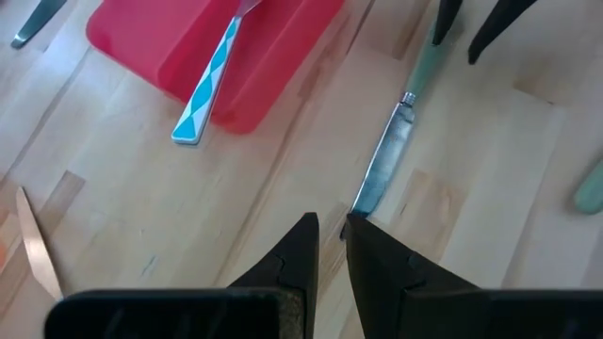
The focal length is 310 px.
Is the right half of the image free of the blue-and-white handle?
yes
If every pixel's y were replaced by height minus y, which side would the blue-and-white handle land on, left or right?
left
